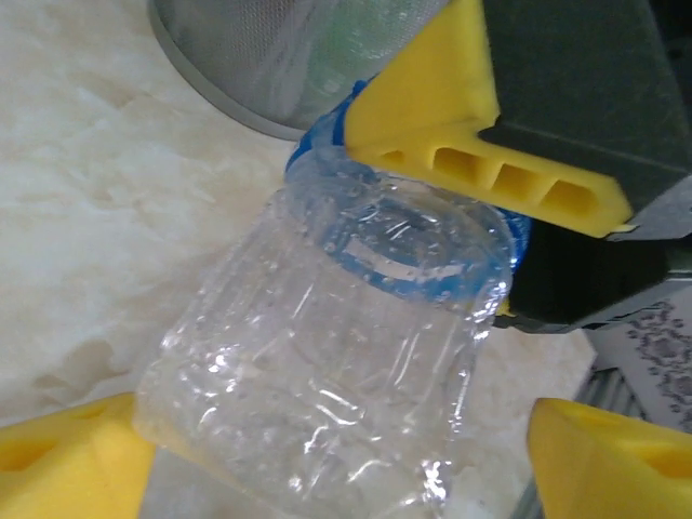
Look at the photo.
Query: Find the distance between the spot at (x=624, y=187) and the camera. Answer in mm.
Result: 76 millimeters
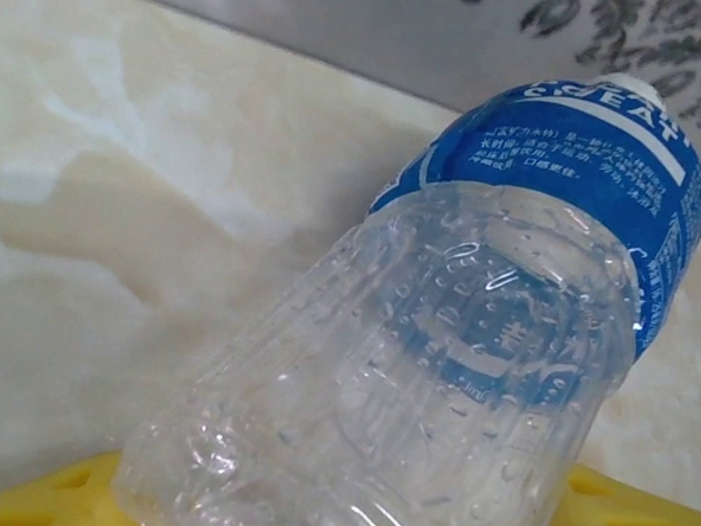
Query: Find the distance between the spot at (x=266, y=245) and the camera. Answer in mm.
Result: 126 millimeters
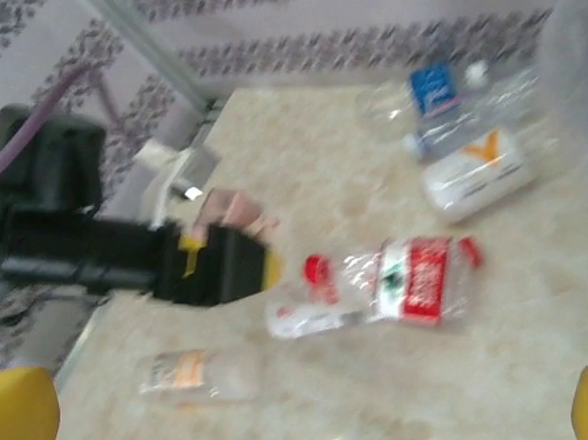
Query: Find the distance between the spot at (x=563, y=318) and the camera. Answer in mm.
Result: 470 millimeters
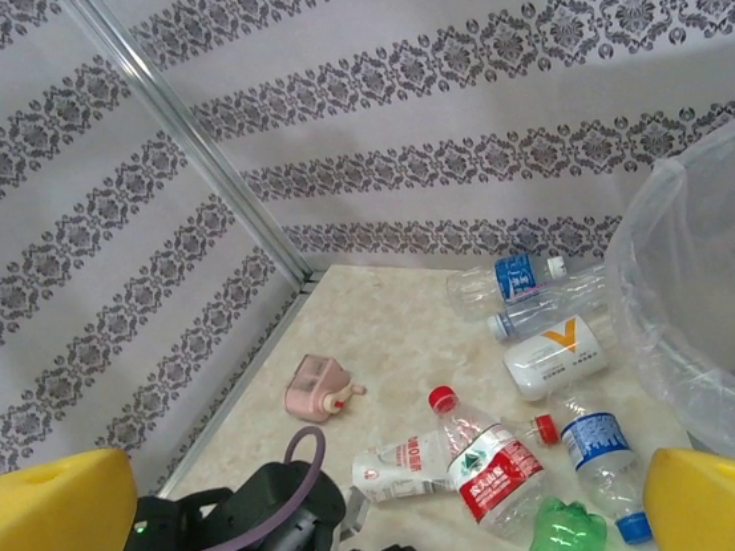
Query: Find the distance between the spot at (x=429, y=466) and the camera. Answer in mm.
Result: 582 millimeters
